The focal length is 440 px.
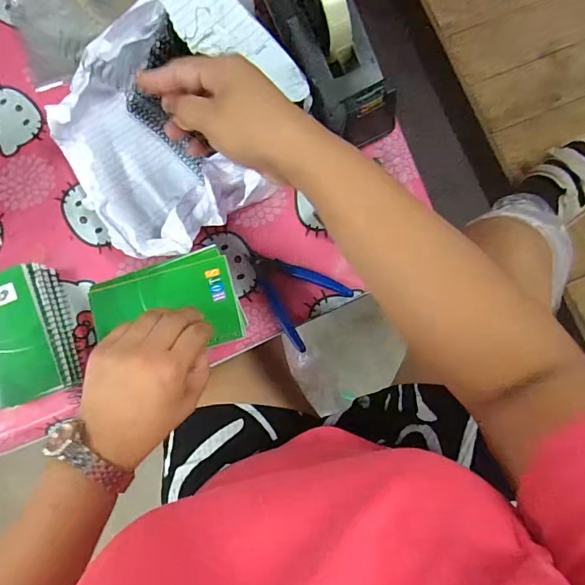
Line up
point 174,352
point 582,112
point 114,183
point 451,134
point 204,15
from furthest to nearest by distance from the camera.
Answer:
point 451,134 → point 582,112 → point 114,183 → point 204,15 → point 174,352

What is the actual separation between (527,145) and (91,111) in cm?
76.1

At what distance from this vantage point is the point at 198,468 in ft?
1.648

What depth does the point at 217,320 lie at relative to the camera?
40.3 centimetres

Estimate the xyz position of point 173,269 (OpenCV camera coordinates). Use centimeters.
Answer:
(-11.2, -2.1, 41.2)

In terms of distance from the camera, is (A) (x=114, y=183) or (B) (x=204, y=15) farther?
(A) (x=114, y=183)

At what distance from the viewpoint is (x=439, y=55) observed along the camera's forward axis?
923mm

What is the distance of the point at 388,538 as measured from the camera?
0.200 metres

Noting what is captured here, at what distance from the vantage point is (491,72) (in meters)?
0.835

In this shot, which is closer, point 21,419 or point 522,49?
point 21,419

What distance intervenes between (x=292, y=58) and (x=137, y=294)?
281 mm

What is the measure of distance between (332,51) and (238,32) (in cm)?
9.8

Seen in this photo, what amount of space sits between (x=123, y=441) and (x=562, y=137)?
90.7cm

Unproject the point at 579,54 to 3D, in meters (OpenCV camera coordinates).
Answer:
(0.542, -0.450, 0.830)

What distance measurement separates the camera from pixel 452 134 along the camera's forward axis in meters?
0.953

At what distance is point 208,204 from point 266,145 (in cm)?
14.8

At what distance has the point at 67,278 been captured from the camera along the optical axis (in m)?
0.491

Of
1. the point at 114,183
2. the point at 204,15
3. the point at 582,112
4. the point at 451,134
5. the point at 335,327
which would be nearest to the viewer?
the point at 204,15

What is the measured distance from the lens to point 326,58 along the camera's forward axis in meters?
0.428

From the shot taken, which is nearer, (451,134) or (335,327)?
(451,134)

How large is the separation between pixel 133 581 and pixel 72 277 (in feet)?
1.181

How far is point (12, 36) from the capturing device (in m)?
0.514

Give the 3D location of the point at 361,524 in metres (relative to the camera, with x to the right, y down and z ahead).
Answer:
(0.033, 0.109, 0.206)
